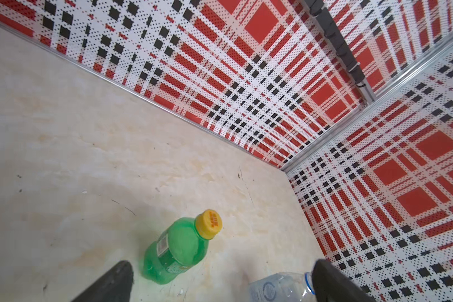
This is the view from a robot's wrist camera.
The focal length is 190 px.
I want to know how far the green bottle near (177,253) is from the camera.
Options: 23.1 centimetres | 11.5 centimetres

23.1 centimetres

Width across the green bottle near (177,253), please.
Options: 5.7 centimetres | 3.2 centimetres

5.7 centimetres

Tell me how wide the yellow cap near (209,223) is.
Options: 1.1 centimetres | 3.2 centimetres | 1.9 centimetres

3.2 centimetres

